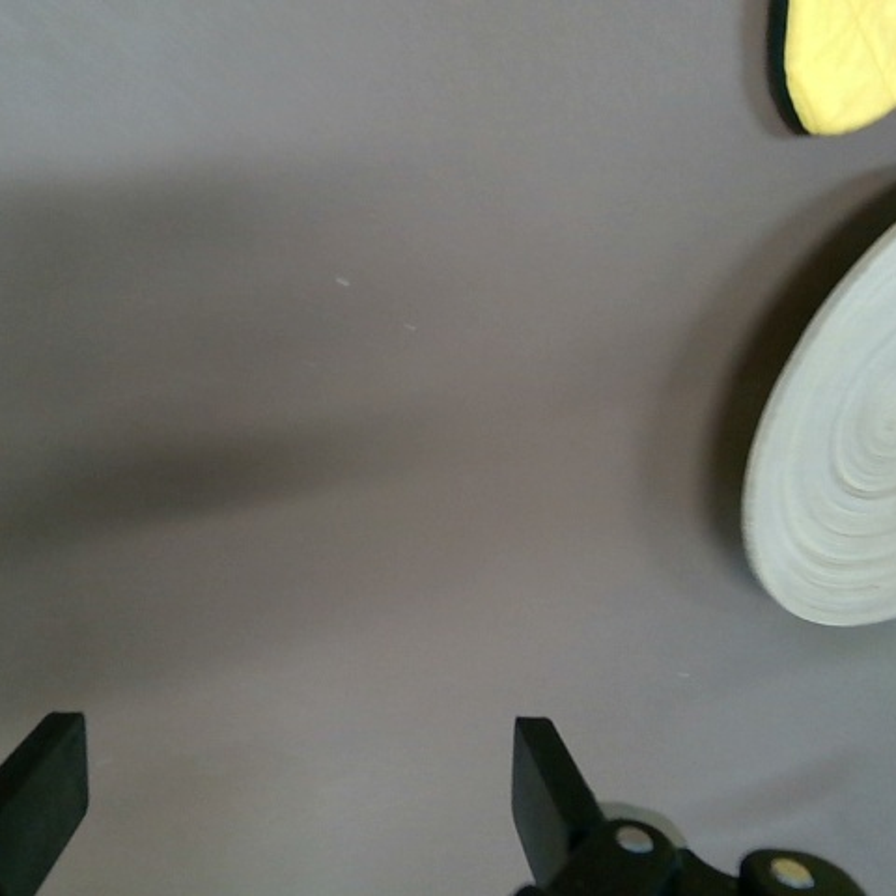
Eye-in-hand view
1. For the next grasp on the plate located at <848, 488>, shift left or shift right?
right
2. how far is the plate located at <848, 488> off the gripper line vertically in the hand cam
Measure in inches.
up: 0.7
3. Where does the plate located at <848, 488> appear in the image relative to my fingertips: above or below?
above
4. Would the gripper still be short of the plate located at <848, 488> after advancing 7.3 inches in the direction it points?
yep
